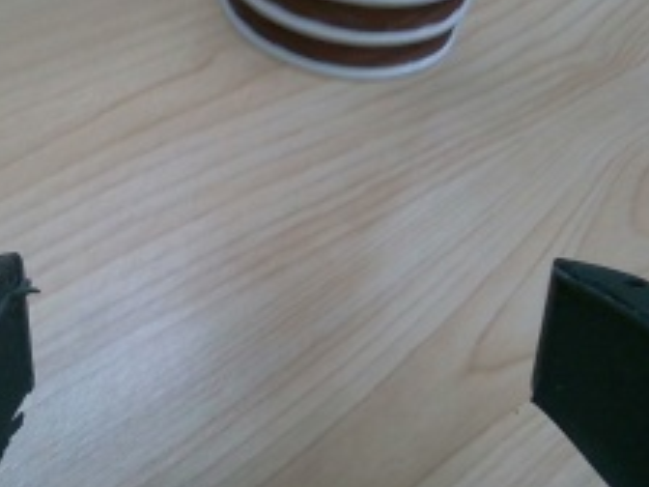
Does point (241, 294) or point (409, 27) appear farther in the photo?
point (409, 27)

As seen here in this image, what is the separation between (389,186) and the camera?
0.621 feet

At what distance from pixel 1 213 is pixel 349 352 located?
0.319ft

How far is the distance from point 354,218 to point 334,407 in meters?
0.06

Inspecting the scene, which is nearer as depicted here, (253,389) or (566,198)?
(253,389)

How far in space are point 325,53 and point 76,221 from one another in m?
0.10

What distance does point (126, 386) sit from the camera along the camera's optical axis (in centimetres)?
13.5

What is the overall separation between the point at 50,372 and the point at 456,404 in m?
0.09

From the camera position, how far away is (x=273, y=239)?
169 mm

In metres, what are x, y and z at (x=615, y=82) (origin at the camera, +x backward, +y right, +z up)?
(-0.244, 0.102, 0.057)

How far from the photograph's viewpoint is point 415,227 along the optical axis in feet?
0.59

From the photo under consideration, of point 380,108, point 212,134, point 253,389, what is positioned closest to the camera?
point 253,389

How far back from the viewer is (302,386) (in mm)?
144

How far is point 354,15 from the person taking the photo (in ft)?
0.66

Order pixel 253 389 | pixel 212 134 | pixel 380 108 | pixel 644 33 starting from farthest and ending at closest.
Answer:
pixel 644 33
pixel 380 108
pixel 212 134
pixel 253 389

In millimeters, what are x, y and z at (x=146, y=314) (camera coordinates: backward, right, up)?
(-147, -43, -17)

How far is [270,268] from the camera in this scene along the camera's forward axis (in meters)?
0.16

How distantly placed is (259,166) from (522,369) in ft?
0.29

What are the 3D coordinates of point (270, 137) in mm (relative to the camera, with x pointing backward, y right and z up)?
(-193, -17, 32)

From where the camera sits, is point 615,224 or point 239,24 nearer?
point 615,224

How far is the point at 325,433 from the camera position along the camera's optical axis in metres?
0.14

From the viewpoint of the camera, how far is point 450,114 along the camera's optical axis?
216 mm

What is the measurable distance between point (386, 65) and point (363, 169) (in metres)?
0.05
